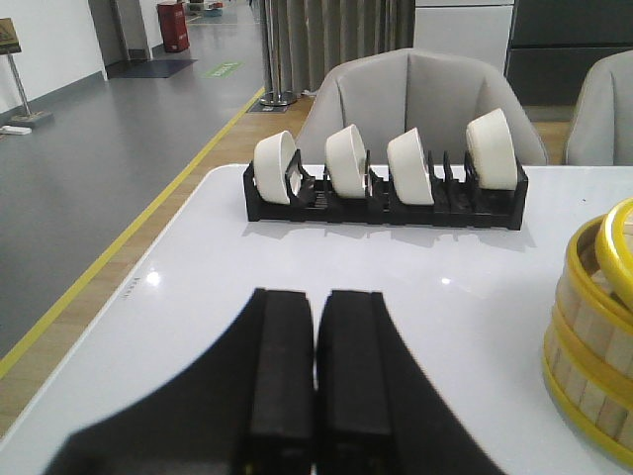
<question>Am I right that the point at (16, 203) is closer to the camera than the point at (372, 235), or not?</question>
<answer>no</answer>
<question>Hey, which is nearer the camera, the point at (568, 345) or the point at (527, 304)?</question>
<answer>the point at (568, 345)</answer>
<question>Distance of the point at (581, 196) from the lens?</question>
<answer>0.775 meters</answer>
